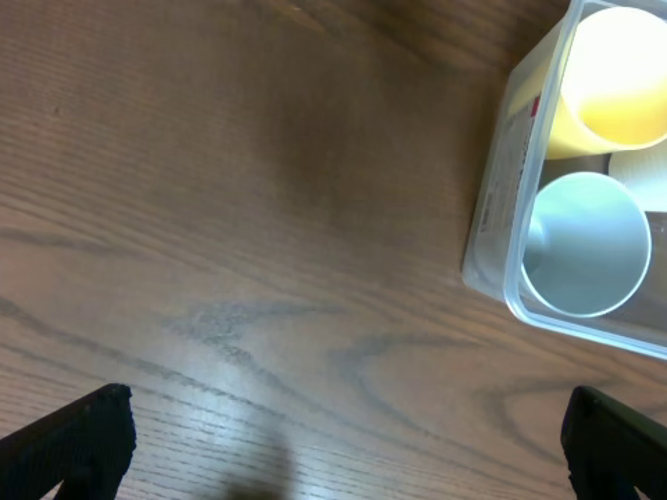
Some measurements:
Operator: Measure the spot at pixel <241, 227> to the spot at pixel <380, 247>, straight line. In inches, please. Number only.
Robot: 3.8
Operator: the spot at pixel <385, 159> further from lens than the spot at pixel <591, 400>
Robot: yes
Operator: What distance separates the spot at pixel <47, 399> from the spot at pixel <591, 400> in inches? Number only.
Robot: 12.8
Operator: Let me know the depth of the spot at pixel <63, 95>. In inches, please. Number only.
Robot: 11.6
